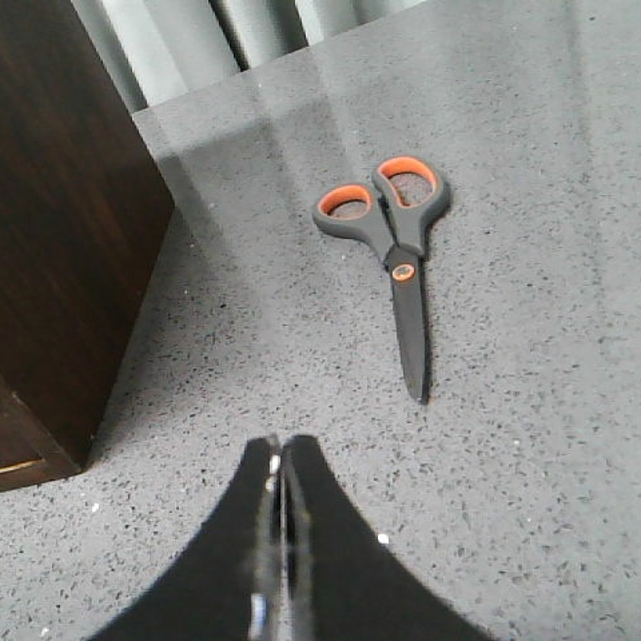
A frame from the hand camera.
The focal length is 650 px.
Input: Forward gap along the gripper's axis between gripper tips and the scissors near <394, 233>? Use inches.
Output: 10.1in
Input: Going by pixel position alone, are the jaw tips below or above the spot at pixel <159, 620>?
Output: Above
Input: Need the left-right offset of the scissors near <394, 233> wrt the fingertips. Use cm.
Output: Right by 6.8cm
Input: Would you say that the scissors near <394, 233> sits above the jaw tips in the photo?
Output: Yes
